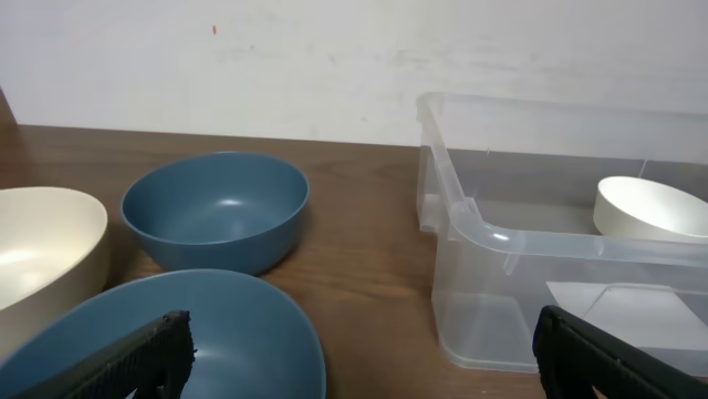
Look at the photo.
Q1. In which direction and by how much should the end effector translate sideways to align with the blue bowl at (212, 208)?
A1. Left 16 centimeters

Q2. Is the container at (520, 155) less than 100 centimeters from where the fingers end? Answer yes or no.
A2. Yes

Q3. How much approach distance remains between the fingertips and the blue bowl at (212, 208)?
A3. Approximately 28 centimeters

Q4. In gripper-forward terms, how far away is the white bowl at (52, 217) from the tips?
A4. Approximately 22 centimeters

